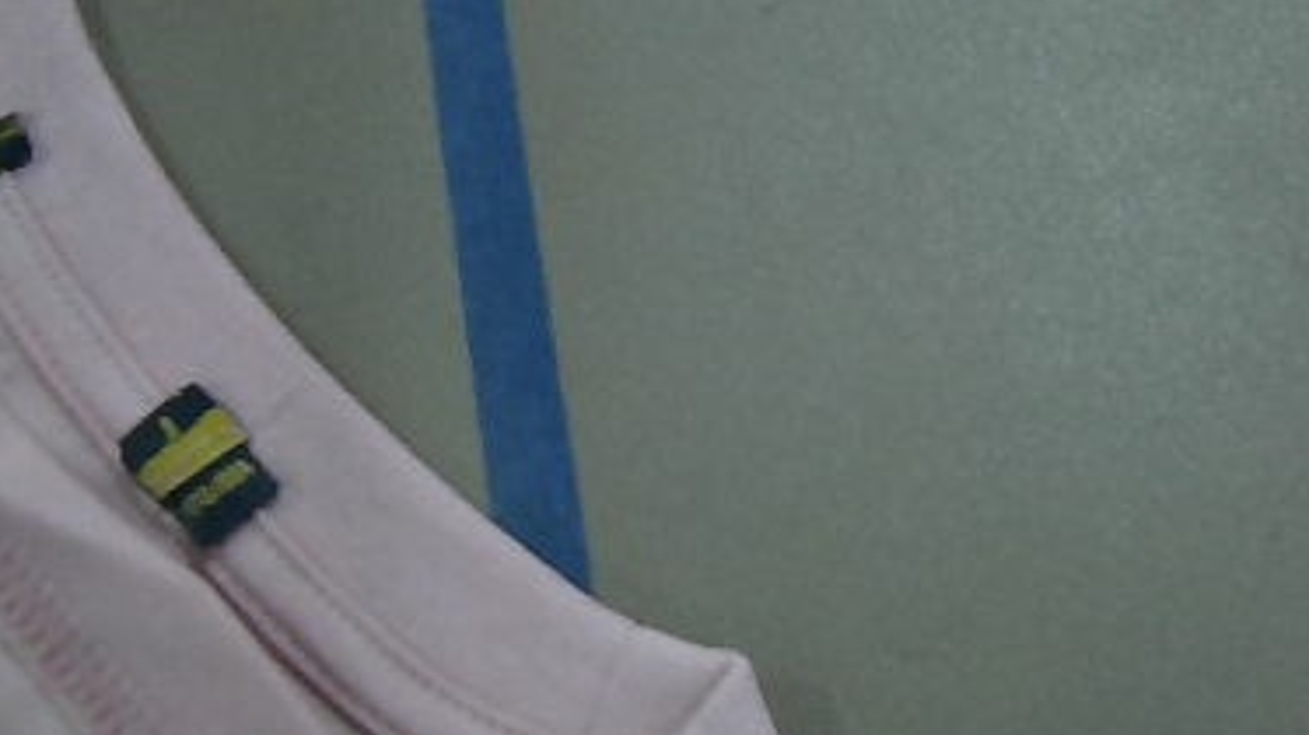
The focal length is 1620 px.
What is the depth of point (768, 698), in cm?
17.2
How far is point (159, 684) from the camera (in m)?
0.172
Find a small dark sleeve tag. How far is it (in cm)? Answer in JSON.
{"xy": [187, 453], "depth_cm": 18.2}
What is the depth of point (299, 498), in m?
0.181
